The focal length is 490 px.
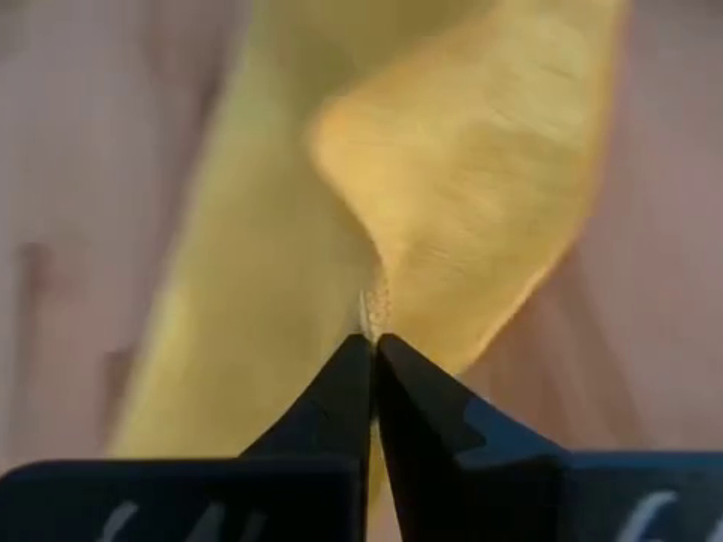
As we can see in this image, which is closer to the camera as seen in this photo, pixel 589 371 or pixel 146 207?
pixel 589 371

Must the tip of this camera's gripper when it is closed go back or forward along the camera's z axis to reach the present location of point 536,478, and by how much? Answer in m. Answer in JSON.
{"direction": "back", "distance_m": 0.068}

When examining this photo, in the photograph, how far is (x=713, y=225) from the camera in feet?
0.523

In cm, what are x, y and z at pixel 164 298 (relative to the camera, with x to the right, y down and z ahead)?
(-8.2, 1.2, 19.6)

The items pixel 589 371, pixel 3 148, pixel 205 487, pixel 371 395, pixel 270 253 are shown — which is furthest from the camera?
pixel 3 148

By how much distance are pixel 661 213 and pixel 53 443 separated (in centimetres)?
24.3

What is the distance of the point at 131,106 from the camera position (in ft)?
0.757

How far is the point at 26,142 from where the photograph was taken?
242 millimetres

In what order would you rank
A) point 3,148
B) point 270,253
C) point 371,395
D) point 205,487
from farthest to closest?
1. point 3,148
2. point 270,253
3. point 371,395
4. point 205,487

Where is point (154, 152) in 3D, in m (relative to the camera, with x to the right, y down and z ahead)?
(-0.097, -0.055, 0.220)

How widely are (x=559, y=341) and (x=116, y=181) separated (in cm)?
19.9

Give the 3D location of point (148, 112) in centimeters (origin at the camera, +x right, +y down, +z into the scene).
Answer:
(-10.3, -7.7, 22.7)

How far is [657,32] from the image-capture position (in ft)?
0.592

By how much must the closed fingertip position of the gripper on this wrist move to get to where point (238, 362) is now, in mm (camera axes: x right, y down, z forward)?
(-48, 15, 71)

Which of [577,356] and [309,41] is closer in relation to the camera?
[577,356]

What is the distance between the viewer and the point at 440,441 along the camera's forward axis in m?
0.063

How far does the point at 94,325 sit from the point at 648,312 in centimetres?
20.9

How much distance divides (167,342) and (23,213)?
0.380 feet

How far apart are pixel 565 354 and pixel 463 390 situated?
3.69 inches

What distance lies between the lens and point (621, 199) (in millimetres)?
167

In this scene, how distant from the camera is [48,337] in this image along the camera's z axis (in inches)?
8.10

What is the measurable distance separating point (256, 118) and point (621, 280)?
15.2cm

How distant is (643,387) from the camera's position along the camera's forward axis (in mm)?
151

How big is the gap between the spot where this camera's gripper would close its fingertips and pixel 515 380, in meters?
0.071

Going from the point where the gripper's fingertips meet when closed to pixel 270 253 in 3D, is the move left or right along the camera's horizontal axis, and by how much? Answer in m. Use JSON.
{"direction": "left", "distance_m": 0.038}

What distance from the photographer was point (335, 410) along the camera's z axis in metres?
0.069

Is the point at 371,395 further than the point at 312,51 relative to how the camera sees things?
No
